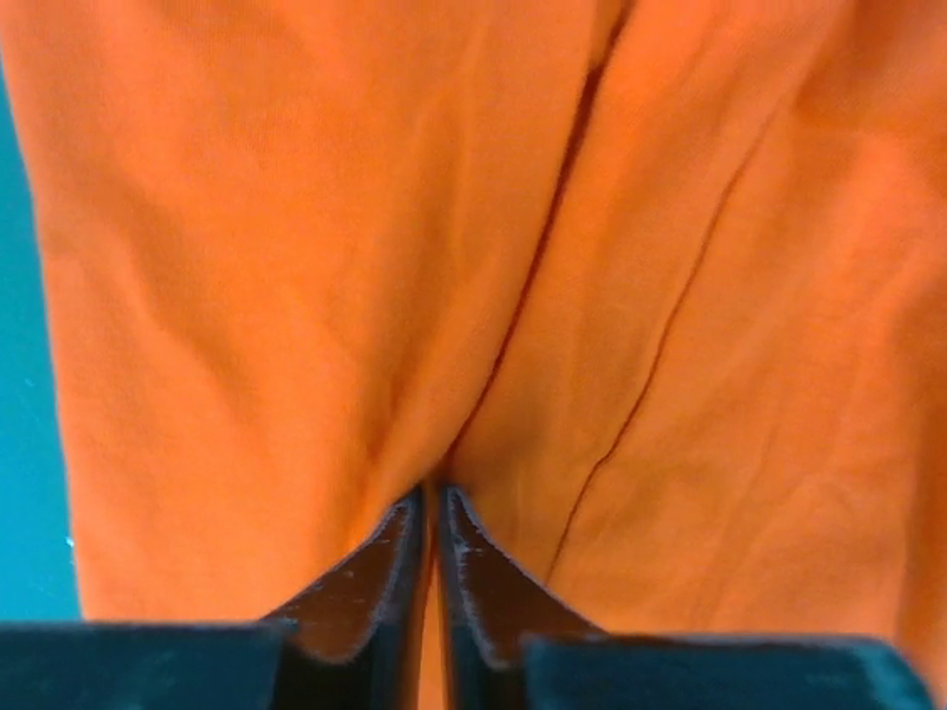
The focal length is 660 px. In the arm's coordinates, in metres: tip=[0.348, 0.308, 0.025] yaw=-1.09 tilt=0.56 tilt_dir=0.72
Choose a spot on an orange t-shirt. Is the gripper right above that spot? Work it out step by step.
Orange t-shirt: at (628, 270)
Going straight down, the gripper lands at: (433, 490)
Error right in the picture ≈ 0.038 m
Error up in the picture ≈ 0.052 m
Picture right, in the arm's axes = (cos(yaw), sin(yaw)) = (cos(-1.09), sin(-1.09)) = (0.462, -0.887)
Picture up, in the arm's axes = (-sin(yaw), cos(yaw)) = (0.887, 0.462)
Move = error right * picture right + error up * picture up = 0.038 * (0.462, -0.887) + 0.052 * (0.887, 0.462) = (0.064, -0.010) m
Goal = tip + move = (0.348, 0.308) + (0.064, -0.010) = (0.412, 0.298) m
Length of the move = sqrt(0.064^2 + (-0.010)^2) = 0.065 m
Lined up (within 0.02 m)? 0.065 >= 0.02, so no
